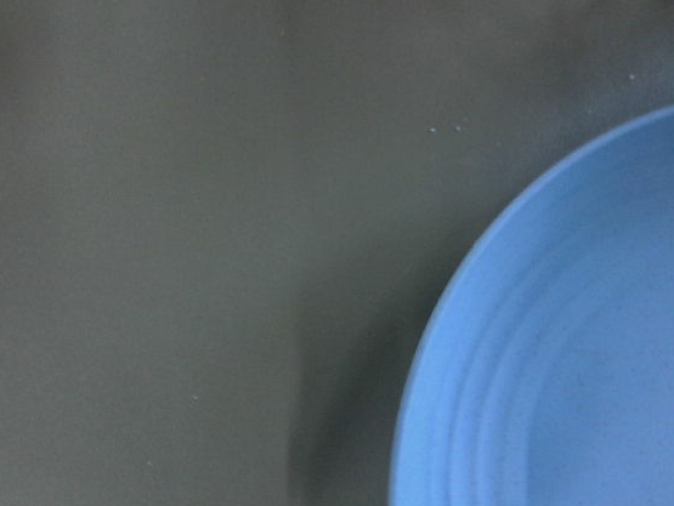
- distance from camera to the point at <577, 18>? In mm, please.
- 191 mm.
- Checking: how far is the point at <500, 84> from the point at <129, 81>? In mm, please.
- 122 mm.
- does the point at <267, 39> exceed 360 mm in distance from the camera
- No.
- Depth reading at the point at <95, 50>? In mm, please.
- 183 mm.
